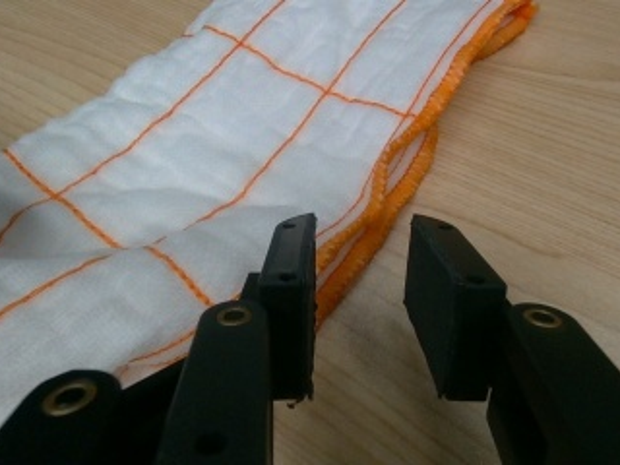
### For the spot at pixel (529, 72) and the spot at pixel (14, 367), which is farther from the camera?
Given the spot at pixel (529, 72) and the spot at pixel (14, 367), the farther one from the lens is the spot at pixel (529, 72).

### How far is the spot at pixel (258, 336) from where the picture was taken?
The spot at pixel (258, 336) appears at a camera distance of 7 cm.

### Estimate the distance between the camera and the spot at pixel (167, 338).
Relative to the camera, the spot at pixel (167, 338) sits at a depth of 10 cm.

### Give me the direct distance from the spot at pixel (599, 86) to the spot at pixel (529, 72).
The real-world distance between the spot at pixel (599, 86) and the spot at pixel (529, 72) is approximately 3 cm.

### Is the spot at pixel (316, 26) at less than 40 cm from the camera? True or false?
True.

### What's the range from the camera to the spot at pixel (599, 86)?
The distance from the camera to the spot at pixel (599, 86) is 17 cm.

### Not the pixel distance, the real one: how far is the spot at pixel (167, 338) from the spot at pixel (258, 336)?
A string stretched from the spot at pixel (167, 338) to the spot at pixel (258, 336) would measure 5 cm.

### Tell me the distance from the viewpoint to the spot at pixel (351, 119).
The spot at pixel (351, 119) lies at roughly 15 cm from the camera.

